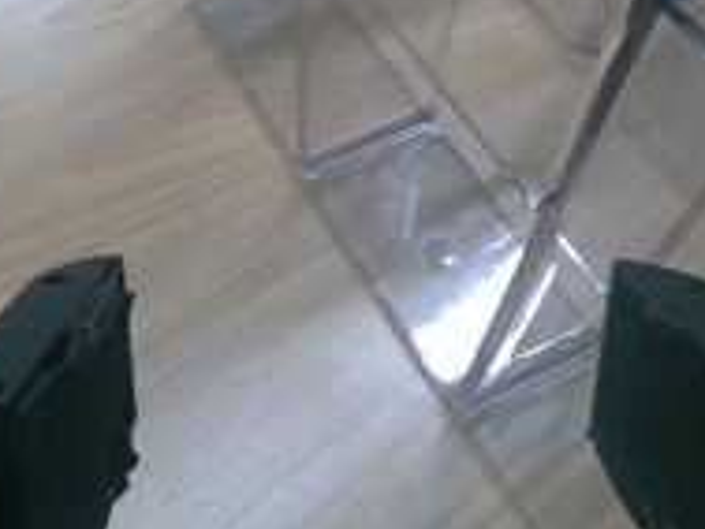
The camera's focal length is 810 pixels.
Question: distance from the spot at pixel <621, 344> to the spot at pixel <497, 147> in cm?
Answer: 14.4 cm

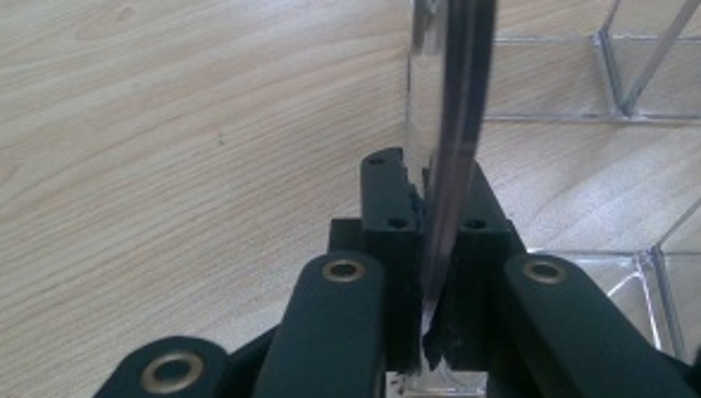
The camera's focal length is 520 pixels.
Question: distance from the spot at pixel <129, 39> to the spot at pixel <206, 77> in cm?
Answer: 4.5 cm

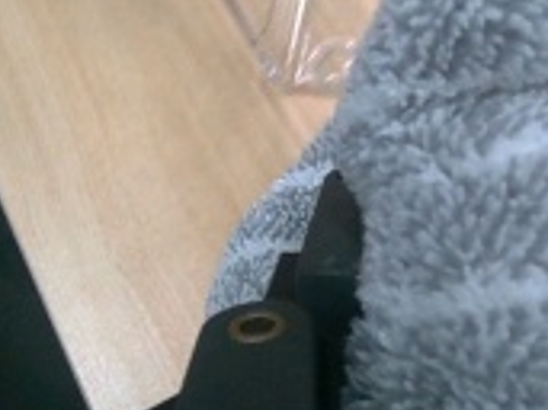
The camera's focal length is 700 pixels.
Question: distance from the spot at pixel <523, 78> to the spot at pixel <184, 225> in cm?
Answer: 15.1 cm

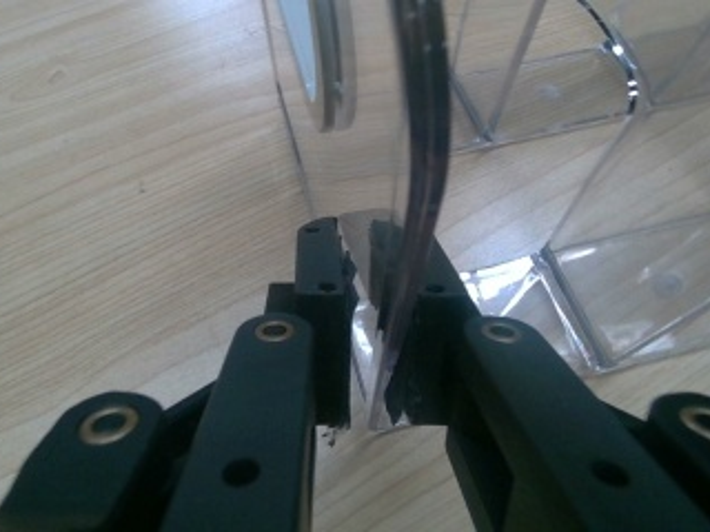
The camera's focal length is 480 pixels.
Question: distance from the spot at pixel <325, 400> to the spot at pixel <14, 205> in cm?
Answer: 18.3 cm

